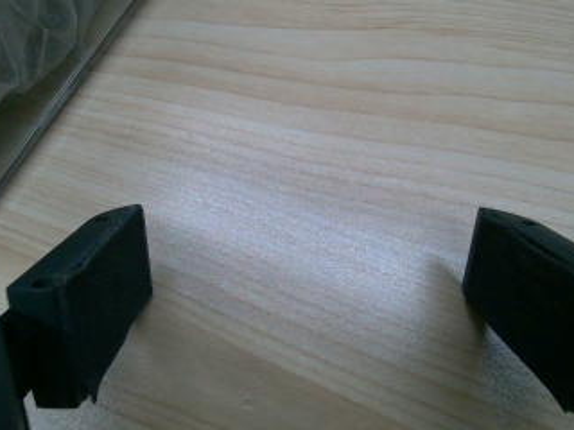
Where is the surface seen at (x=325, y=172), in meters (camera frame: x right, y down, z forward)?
(0.011, -0.013, 0.118)

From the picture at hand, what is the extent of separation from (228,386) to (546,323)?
0.067 m

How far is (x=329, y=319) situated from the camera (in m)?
0.099

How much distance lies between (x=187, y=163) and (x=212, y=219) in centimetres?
2.1

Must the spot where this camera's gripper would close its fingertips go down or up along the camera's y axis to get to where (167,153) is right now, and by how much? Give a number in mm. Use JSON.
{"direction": "up", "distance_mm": 28}

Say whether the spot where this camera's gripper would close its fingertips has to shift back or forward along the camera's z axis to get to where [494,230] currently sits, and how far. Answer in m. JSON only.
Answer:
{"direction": "back", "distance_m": 0.029}

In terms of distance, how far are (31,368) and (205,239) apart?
5.4 cm

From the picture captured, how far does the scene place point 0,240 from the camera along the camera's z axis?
0.105m

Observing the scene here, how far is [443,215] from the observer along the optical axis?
0.113 meters

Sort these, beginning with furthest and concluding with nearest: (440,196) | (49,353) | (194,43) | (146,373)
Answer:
(194,43), (440,196), (146,373), (49,353)

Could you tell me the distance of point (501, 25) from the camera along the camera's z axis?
0.149 metres

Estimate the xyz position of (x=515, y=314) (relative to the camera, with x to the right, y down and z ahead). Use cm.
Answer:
(4.5, 2.0, 7.9)

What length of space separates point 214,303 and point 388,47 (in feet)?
0.358

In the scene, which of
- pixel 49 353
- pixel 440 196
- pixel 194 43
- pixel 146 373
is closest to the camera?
pixel 49 353

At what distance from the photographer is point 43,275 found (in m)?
0.059

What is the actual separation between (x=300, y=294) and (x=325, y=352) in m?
0.015

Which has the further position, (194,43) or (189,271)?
(194,43)

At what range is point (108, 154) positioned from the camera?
0.388 ft

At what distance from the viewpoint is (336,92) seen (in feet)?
0.434

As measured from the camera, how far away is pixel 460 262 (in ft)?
0.351

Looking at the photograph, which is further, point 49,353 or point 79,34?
point 79,34

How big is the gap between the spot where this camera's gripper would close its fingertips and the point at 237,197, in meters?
0.024

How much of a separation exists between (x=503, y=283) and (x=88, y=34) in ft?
0.473

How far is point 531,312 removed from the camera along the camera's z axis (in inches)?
2.94

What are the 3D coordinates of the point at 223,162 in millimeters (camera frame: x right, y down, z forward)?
(-20, -16, 119)

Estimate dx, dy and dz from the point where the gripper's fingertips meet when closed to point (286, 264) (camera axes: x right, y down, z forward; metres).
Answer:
(-0.005, 0.005, -0.008)

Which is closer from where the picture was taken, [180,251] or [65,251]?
[65,251]
